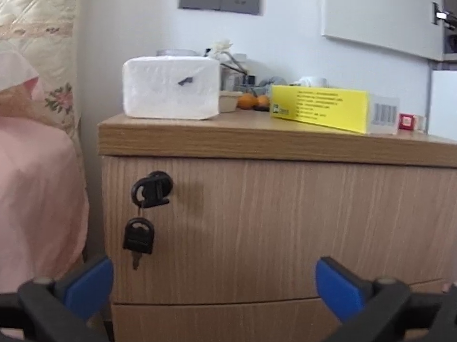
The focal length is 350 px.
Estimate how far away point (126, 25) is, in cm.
66.3
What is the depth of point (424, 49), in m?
0.74
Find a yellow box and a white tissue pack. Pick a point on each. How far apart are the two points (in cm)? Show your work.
Yellow box: pixel (346, 109), depth ≈ 32.9 cm
White tissue pack: pixel (164, 88), depth ≈ 31.7 cm
Difference across the image ≈ 17.8 cm
Depth difference = 32.9 - 31.7 = 1.2 cm
Distance = √(difference across the image² + depth difference²) = √(17.8² + 1.2²) = 17.8 cm
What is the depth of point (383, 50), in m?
0.75
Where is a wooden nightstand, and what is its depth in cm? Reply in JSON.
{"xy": [267, 195], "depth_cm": 30.7}
